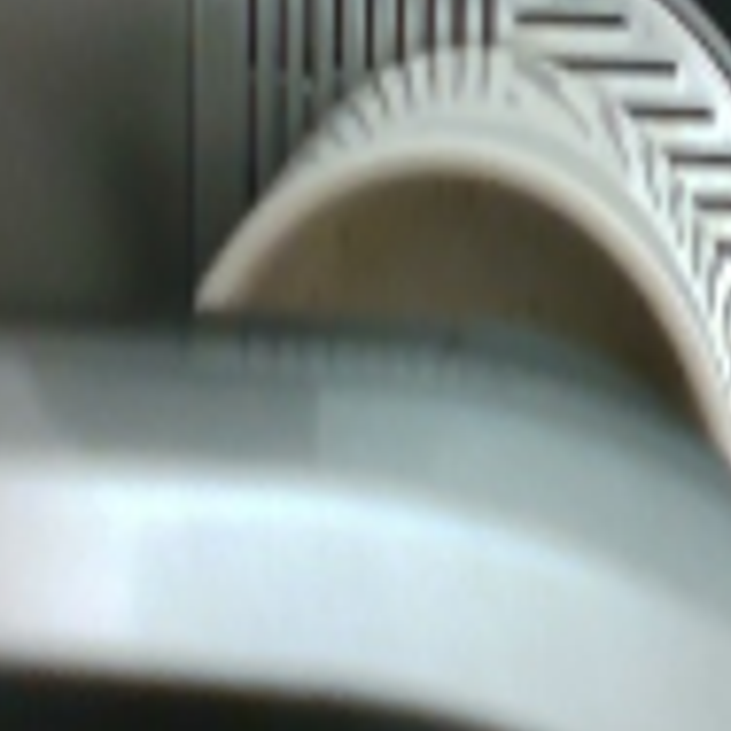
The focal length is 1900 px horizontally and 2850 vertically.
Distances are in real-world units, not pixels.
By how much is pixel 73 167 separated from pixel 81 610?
0.196m

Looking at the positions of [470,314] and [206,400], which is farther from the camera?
[470,314]

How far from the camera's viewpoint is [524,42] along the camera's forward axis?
357 millimetres

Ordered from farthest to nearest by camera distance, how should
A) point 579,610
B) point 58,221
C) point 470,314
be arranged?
1. point 470,314
2. point 58,221
3. point 579,610

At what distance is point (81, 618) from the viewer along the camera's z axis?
95mm

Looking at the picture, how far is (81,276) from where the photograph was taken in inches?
11.47

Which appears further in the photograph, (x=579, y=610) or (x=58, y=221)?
(x=58, y=221)

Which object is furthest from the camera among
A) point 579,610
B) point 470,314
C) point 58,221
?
point 470,314

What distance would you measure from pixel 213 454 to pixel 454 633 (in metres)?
0.013

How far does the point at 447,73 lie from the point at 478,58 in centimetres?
1.2

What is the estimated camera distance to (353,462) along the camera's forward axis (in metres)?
0.094

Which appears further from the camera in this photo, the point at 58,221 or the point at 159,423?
the point at 58,221

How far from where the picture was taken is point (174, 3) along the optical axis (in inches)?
13.89

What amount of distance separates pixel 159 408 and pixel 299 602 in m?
0.012

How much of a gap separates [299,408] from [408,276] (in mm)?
245

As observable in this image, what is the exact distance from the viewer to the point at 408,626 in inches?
3.60

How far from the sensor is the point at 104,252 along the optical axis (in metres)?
0.305

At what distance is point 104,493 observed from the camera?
0.094 meters

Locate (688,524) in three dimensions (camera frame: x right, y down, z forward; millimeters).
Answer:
(16, 5, 95)

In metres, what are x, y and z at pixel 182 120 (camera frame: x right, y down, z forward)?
(-0.034, -0.031, 0.363)

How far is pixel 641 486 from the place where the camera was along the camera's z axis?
3.80 inches

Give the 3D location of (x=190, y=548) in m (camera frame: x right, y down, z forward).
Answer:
(-0.008, 0.006, 0.093)
